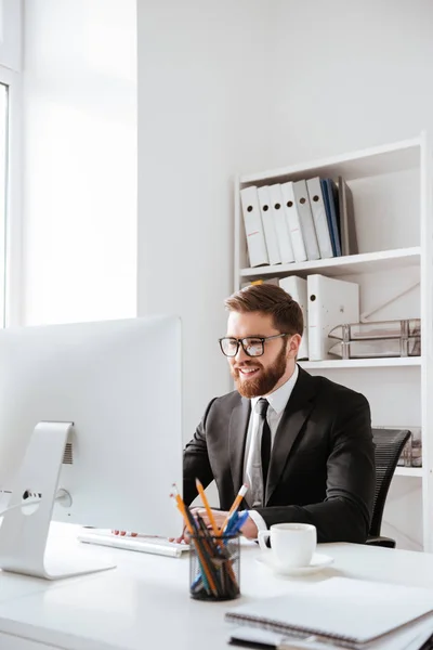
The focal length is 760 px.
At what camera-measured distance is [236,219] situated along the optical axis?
308 cm

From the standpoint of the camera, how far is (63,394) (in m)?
1.44

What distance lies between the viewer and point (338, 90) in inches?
125

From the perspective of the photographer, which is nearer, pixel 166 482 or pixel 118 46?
pixel 166 482

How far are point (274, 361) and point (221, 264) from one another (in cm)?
110

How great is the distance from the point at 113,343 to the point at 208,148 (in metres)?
1.80

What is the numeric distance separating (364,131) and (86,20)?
116 centimetres

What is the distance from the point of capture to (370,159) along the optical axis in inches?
112

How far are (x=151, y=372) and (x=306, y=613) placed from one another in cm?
50

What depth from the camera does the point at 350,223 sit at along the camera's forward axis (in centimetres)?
294

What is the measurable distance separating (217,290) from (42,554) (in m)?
1.81

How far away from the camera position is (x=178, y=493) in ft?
4.23

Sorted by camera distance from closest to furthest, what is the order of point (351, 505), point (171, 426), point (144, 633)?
1. point (144, 633)
2. point (171, 426)
3. point (351, 505)

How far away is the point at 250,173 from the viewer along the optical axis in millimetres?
3180

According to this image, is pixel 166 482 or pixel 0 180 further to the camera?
pixel 0 180

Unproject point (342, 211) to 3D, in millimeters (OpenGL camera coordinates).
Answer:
(479, 429, -2896)

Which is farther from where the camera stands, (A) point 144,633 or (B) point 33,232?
(B) point 33,232

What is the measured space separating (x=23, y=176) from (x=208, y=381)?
1.08 metres

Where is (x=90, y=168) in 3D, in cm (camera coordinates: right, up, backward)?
(-46, 57, -279)

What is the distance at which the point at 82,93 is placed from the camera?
2.82 metres

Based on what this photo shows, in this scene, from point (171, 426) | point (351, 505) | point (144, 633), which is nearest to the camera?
point (144, 633)

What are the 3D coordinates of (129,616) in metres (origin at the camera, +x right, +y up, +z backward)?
(-0.12, -0.42, -1.09)

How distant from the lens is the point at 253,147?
129 inches
